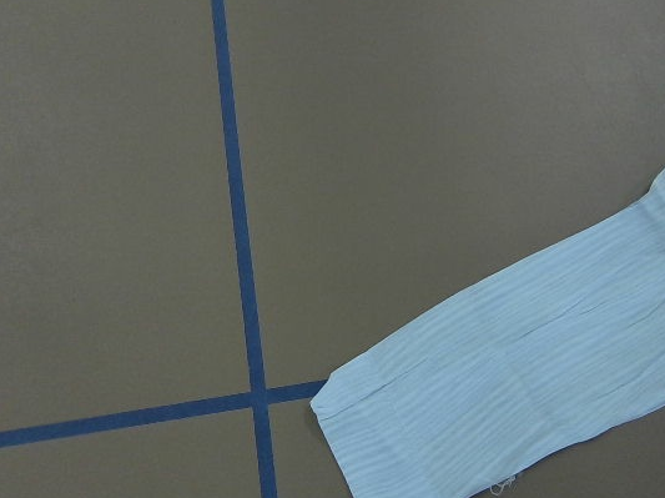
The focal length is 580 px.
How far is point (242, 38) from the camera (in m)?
0.459
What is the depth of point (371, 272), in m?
0.413
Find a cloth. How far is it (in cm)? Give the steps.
Position in the image: (598, 331)
Edge pixels: (541, 251), (650, 411)
Apparent size = sqrt((650 - 541)**2 + (411 - 251)**2) = 194 px
True size ~ 13.1 cm
Distance from the camera = focal length * true size / apparent size = 580 * 13.1 / 194 = 39.2 cm
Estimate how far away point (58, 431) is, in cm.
37.6
